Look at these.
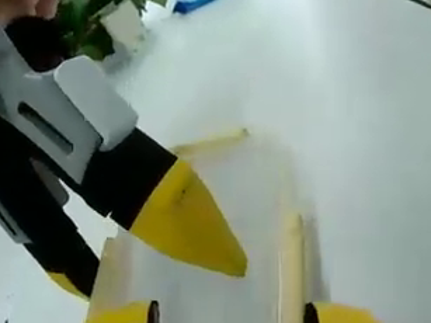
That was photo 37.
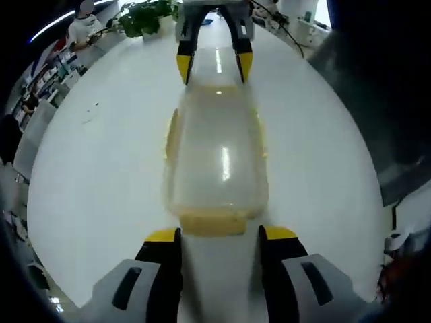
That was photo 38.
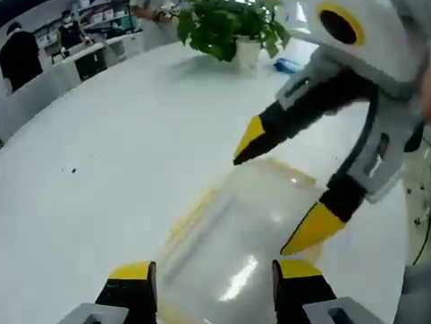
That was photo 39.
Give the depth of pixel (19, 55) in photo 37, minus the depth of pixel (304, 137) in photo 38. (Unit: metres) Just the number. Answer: -0.089
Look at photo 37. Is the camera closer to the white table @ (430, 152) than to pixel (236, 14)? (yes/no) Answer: yes
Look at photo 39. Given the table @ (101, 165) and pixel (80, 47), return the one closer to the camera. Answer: table @ (101, 165)
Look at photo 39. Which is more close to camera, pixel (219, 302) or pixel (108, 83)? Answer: pixel (219, 302)
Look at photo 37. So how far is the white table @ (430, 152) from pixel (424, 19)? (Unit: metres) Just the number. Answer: 0.204
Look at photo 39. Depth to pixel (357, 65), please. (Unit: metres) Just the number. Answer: 0.081
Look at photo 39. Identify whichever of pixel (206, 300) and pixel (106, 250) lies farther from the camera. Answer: pixel (106, 250)
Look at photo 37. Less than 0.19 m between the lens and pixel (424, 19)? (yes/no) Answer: no
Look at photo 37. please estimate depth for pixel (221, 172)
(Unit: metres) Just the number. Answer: 0.264
